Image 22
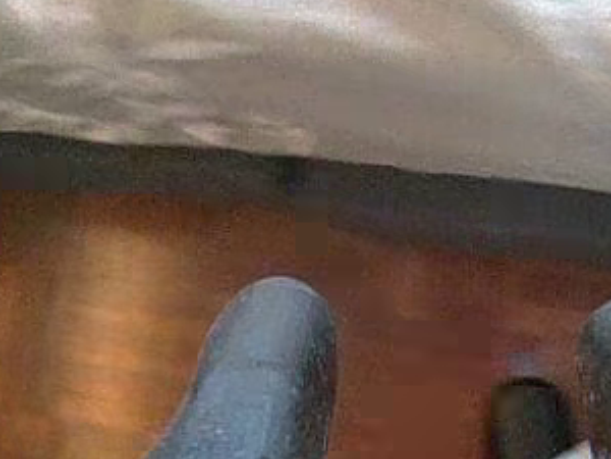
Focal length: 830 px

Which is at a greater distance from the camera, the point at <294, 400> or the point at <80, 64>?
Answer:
The point at <80, 64>
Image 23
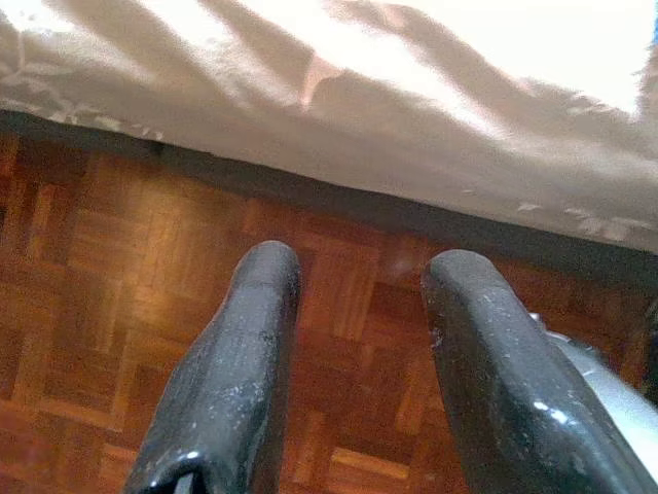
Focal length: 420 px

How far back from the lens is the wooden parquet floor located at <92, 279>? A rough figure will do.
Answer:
Approx. 80 cm
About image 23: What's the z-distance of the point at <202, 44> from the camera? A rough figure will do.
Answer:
Approx. 25 cm
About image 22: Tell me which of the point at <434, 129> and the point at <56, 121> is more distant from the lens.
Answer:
The point at <56, 121>
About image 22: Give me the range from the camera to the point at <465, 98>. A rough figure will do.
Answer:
Approx. 30 cm
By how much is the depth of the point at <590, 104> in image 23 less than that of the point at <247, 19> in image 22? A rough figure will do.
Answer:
7 cm
